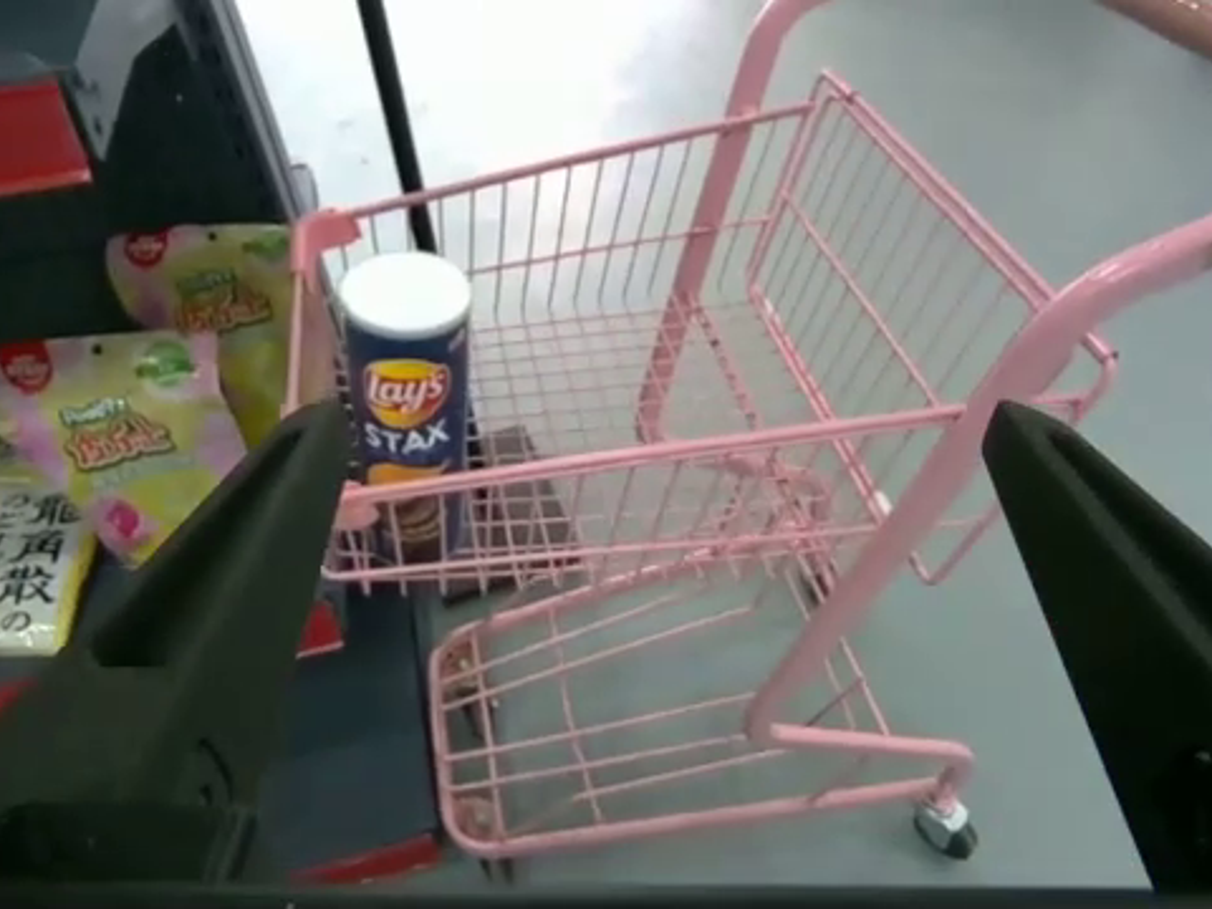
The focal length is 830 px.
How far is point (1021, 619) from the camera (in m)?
1.258
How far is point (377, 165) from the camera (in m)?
1.986
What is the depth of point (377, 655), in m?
1.034
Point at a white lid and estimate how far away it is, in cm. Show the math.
Location: (405, 291)
Opposite edges: (337, 296), (470, 296)
Size in pixels = 470 - 337 = 133 px
Physical size ≈ 6.7 cm
Depth = focal length * physical size / size in pixels = 830 * 6.7 / 133 = 41.8 cm
